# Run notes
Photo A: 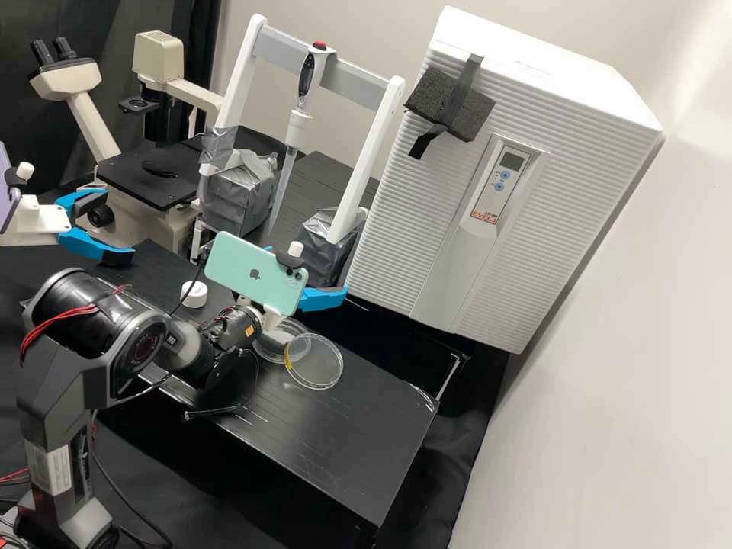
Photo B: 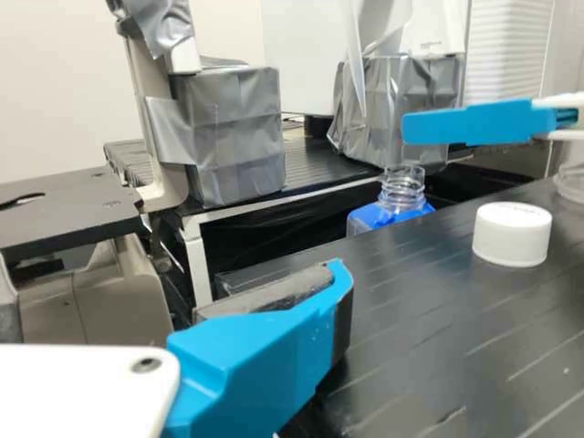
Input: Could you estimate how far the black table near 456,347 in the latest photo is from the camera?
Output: approx. 168 mm
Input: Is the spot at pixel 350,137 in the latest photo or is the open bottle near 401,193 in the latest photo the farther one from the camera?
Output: the spot at pixel 350,137 in the latest photo
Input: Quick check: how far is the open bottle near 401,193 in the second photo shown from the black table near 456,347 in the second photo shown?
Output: approx. 170 mm
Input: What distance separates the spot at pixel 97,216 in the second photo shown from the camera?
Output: approx. 278 mm
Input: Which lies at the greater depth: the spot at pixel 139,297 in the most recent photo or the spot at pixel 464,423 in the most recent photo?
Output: the spot at pixel 139,297 in the most recent photo
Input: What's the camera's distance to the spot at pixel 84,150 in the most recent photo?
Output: approx. 911 mm
